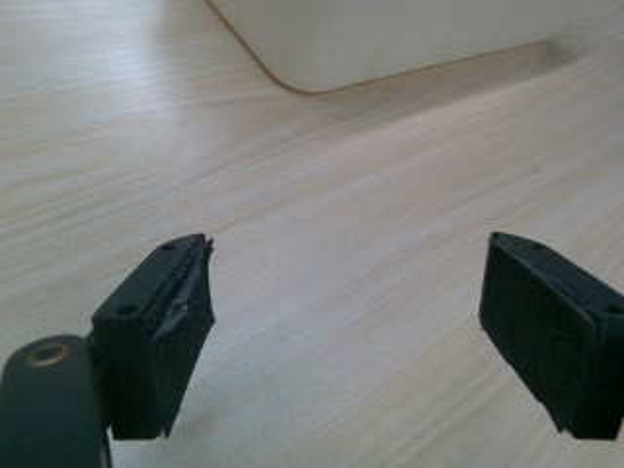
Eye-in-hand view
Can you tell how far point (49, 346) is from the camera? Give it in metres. 0.067 metres, roughly.
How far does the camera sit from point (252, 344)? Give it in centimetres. 15.1 centimetres from the camera.
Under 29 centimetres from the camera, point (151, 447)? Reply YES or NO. YES
